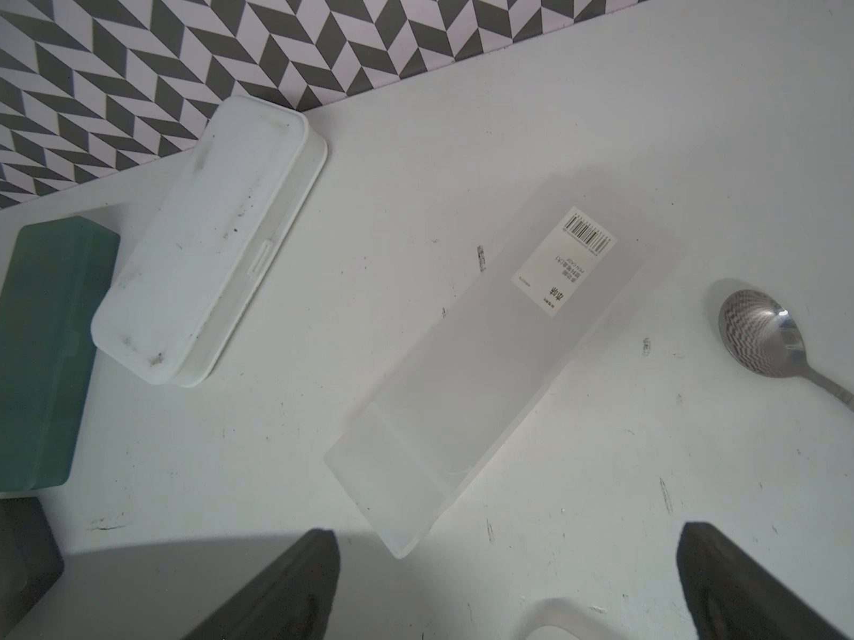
Is the white case at (182,289) positioned to the left or right of the gripper in this frame? -> Left
Distance the end effector must still advance to draw level with the white case at (182,289)? -> 16.9 cm
